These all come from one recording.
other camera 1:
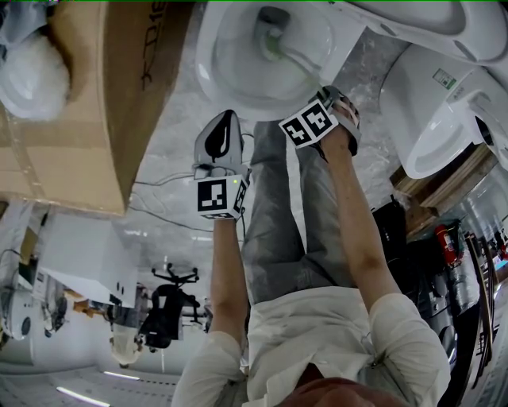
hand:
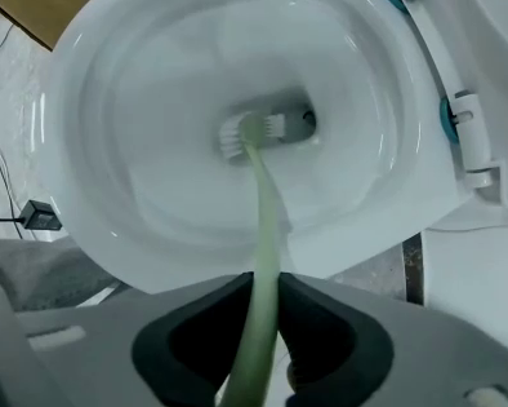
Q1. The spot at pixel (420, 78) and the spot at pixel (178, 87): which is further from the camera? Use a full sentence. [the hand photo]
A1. Of the pair the spot at pixel (420, 78) and the spot at pixel (178, 87), the one farther out is the spot at pixel (178, 87).

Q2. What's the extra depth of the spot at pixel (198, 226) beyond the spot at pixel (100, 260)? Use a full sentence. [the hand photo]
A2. Subtracting the depth of the spot at pixel (100, 260) from that of the spot at pixel (198, 226) gives 6.7 centimetres.

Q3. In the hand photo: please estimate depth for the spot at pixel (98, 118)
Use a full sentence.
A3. The camera depth at the spot at pixel (98, 118) is 16.1 centimetres.

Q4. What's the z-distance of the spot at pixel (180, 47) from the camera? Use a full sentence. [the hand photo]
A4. Seen from the camera, the spot at pixel (180, 47) lies at a depth of 18.8 centimetres.

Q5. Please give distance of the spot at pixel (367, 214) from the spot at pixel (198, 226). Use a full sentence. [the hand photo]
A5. The vector from the spot at pixel (367, 214) to the spot at pixel (198, 226) has a length of 16.0 centimetres.

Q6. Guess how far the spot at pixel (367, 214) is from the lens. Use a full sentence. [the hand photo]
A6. From where the picture was taken, the spot at pixel (367, 214) is about 14.8 centimetres away.

